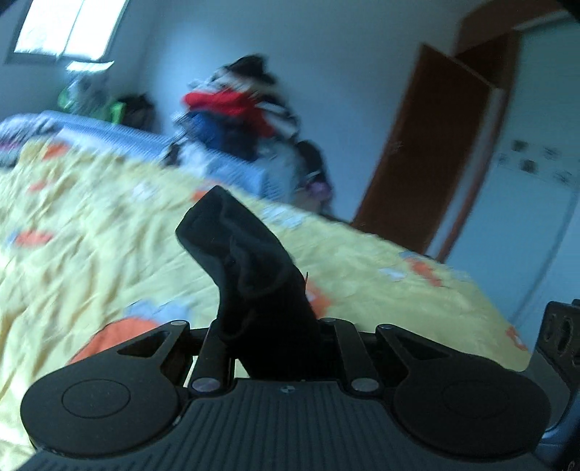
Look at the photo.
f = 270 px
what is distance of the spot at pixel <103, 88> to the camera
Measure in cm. The spot at pixel <103, 88> sits about 144.0 cm away.
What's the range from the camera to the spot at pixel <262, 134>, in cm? The depth is 180.8 cm.
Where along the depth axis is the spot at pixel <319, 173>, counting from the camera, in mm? It's roughly 2157 mm from the lens.
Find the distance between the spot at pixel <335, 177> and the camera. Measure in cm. Close to 233.6 cm.
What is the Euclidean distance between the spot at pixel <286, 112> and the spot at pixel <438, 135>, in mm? It's about 1363 mm.
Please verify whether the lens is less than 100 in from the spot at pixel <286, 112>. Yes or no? Yes.
